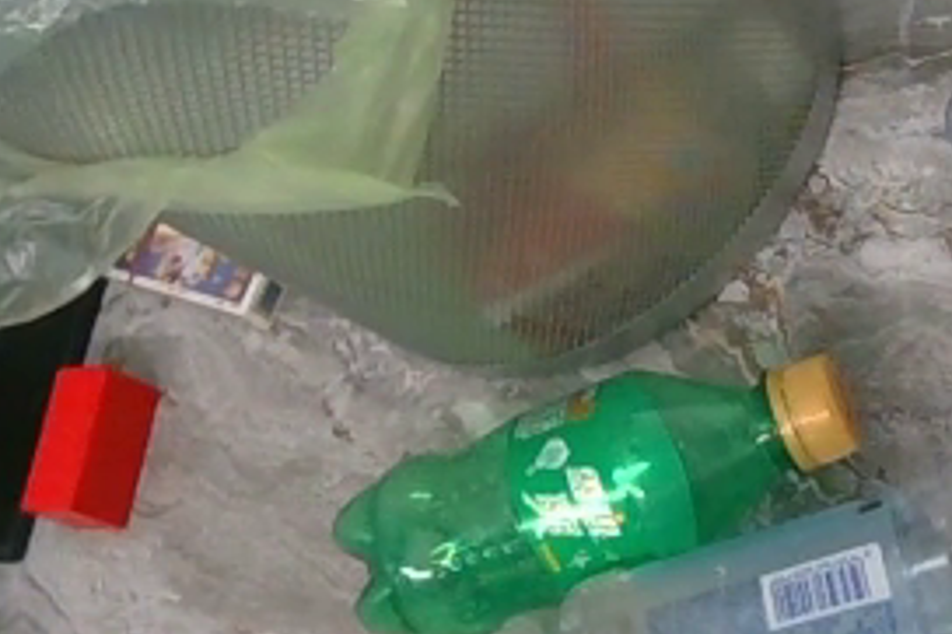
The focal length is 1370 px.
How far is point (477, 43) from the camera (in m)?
0.31
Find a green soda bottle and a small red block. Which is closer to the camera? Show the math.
Green soda bottle: at (635, 471), depth: about 38.3 cm
Small red block: at (92, 453), depth: about 53.2 cm
Depths: 38.3 < 53.2
Closer: green soda bottle
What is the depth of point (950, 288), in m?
0.42
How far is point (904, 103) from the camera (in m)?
0.45
